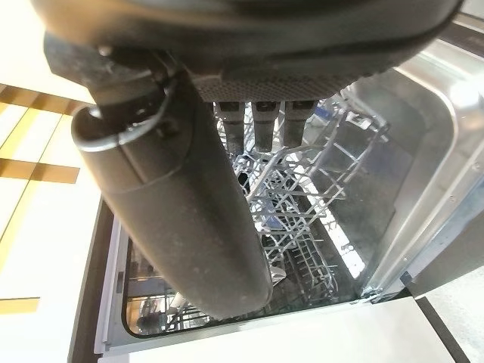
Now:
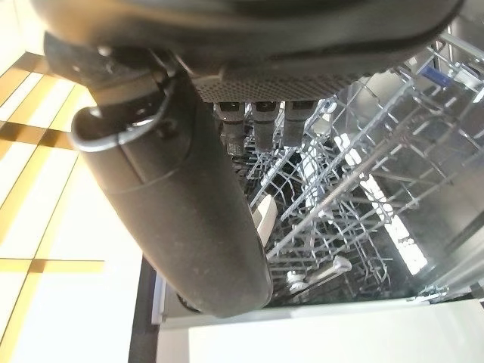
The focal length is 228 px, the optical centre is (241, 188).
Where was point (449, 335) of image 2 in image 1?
[386, 332]
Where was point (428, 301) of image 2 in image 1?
[369, 302]
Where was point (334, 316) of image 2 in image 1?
[279, 325]
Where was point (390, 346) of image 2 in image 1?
[330, 348]
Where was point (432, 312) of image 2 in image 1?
[370, 312]
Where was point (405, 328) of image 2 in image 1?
[345, 329]
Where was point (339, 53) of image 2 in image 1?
on the gripper
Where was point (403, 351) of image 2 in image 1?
[342, 351]
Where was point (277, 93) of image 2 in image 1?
on the gripper
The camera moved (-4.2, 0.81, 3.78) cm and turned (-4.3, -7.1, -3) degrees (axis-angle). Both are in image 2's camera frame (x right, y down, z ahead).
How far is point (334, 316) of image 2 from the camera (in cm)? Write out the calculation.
Same point in image 1: (279, 325)
Lens distortion: small
With the camera's turn undone = (279, 325) rotated by (4.3, 7.1, 3) degrees = (300, 308)
Disparity in x = 300 − 334 = -34 px
Pixels from centre = 300 − 241 = 59 px
Depth = (focal length × move right − pixels from centre × move ahead) / disparity = (228 × (-4.2) − 59 × 3.78) / (-34) = (-957.6 − 223.02) / (-34) = -1180.62 / (-34) = 34.7 cm
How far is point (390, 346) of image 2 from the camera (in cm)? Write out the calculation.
Same point in image 1: (330, 348)
Lens distortion: small
With the camera's turn undone = (330, 348) rotated by (4.3, 7.1, 3) degrees = (351, 337)
Disparity in x = 351 − 390 = -39 px
Pixels from centre = 351 − 241 = 110 px
Depth = (focal length × move right − pixels from centre × move ahead) / disparity = (228 × (-4.2) − 110 × 3.78) / (-39) = (-957.6 − 415.8) / (-39) = -1373.4 / (-39) = 35.2 cm
